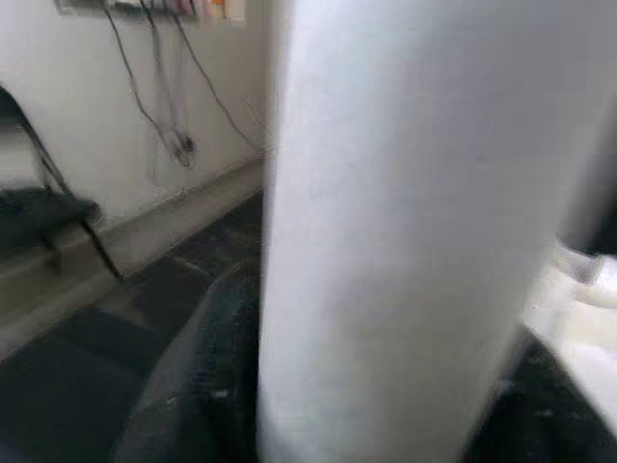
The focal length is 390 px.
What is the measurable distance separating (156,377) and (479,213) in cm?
5.3

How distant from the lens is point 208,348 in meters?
0.062

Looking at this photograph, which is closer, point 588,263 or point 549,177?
point 549,177

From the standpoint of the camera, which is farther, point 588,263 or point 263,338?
point 588,263

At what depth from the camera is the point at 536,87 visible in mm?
43

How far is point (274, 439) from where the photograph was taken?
6.1 centimetres

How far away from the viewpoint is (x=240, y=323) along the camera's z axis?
0.217 feet

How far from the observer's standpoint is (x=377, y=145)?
0.046 m

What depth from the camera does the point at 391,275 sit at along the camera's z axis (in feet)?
0.169

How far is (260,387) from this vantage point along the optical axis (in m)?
0.062

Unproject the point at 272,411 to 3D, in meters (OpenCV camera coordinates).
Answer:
(-0.006, 0.028, 0.060)

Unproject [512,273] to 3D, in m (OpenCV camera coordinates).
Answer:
(0.028, 0.006, 0.054)

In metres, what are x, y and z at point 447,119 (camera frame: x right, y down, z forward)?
(0.015, -0.012, 0.043)

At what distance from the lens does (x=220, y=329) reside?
6.5 cm

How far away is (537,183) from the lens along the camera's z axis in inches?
1.87

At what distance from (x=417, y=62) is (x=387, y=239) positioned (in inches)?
0.81

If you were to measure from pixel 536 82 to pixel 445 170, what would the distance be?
1.3cm

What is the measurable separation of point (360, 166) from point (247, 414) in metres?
0.042

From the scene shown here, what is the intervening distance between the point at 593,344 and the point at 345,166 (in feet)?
0.875

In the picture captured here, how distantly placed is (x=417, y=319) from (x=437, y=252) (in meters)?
0.011
